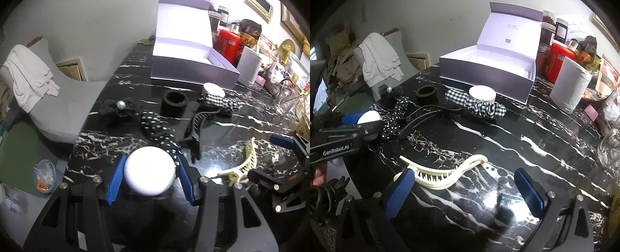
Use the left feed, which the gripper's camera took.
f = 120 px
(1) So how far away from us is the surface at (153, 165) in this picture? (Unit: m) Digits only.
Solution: 0.089
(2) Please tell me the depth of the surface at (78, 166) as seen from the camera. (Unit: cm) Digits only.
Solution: 13.4
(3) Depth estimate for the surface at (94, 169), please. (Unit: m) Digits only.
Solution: 0.133
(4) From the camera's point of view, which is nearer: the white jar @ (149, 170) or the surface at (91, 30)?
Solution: white jar @ (149, 170)
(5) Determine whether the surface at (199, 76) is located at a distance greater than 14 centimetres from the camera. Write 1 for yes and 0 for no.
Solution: 1
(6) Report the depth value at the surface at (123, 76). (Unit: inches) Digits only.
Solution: 10.5
